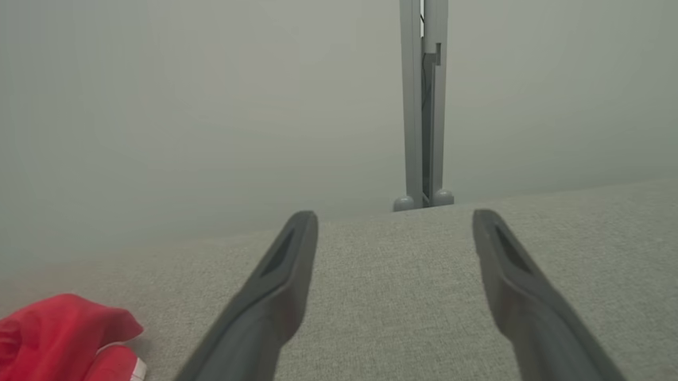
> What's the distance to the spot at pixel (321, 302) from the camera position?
285 millimeters
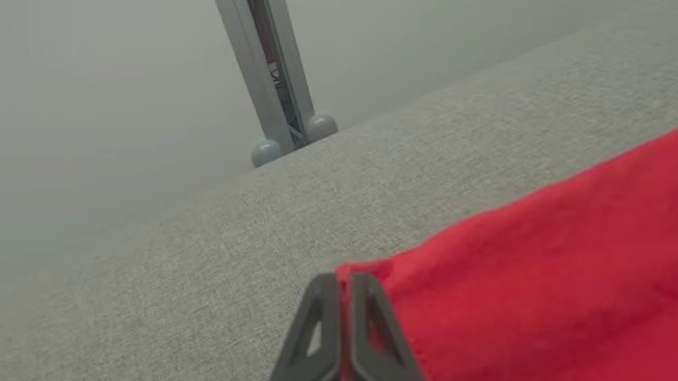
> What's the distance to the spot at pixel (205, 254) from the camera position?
262 millimeters
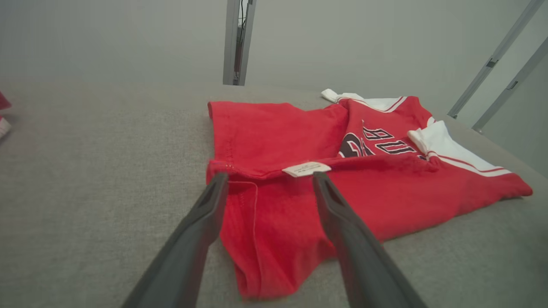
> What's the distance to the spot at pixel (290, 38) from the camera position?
602 millimeters
